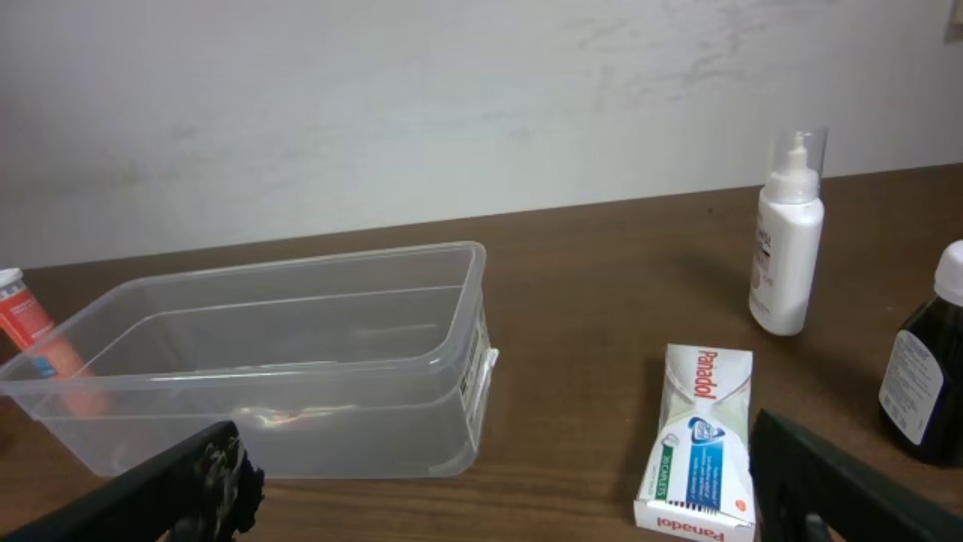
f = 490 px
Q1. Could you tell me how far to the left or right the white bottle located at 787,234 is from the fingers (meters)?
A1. Right: 0.19 m.

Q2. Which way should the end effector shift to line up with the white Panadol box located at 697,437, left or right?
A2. Right.

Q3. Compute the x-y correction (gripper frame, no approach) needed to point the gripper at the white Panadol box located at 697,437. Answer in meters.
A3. Right: 0.11 m, down: 0.11 m.

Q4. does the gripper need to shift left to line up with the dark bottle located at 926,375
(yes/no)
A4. No.

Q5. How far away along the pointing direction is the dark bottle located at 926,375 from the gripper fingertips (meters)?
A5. Approximately 0.12 m.

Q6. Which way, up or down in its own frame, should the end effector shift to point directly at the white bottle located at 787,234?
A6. Down.

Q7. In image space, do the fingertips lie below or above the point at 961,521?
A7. Above.

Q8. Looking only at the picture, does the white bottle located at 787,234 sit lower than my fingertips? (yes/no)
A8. No.

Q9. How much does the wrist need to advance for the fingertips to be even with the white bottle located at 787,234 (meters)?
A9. Approximately 0.22 m.

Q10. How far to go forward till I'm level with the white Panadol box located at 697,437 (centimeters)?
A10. Approximately 12 cm.

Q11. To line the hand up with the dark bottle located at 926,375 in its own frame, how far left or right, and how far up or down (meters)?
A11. Right: 0.21 m, down: 0.07 m.

